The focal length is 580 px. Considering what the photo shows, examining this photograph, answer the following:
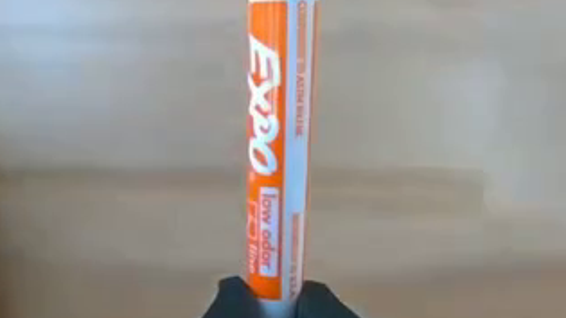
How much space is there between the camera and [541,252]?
0.178 m

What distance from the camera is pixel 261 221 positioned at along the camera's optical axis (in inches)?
3.59

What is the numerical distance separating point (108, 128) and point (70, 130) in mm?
10

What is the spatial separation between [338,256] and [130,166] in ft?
0.216

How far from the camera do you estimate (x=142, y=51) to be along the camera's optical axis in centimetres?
15.2

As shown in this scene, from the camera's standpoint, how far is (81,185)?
160mm

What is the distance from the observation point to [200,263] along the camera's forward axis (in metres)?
0.169

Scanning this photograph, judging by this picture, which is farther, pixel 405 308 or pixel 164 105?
pixel 405 308

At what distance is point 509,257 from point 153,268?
0.348 ft

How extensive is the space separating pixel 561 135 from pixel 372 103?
0.054 meters

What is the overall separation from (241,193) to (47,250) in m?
0.060

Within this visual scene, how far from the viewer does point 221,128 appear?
159 mm

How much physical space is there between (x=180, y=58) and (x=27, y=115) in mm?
44

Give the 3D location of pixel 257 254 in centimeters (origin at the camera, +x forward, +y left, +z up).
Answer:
(9.3, 0.4, -1.5)

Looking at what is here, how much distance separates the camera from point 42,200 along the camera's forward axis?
16.0 centimetres

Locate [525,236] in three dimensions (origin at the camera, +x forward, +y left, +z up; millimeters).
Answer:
(177, -71, -23)

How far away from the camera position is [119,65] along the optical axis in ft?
0.501

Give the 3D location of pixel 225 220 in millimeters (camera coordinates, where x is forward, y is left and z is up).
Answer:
(166, 17, -18)

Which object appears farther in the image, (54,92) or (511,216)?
(511,216)

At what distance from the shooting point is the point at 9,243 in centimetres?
16.2

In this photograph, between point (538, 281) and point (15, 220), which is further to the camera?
point (538, 281)
